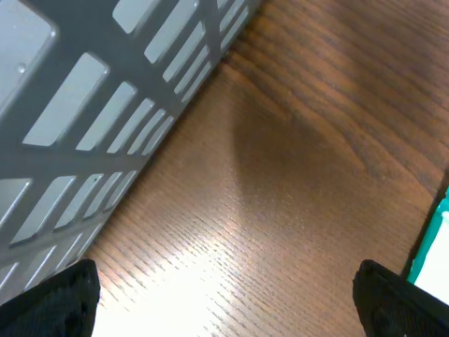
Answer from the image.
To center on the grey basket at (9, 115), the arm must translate left.
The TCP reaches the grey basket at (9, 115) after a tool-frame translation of 5.5 cm left, 5.0 cm up and 0.6 cm forward.
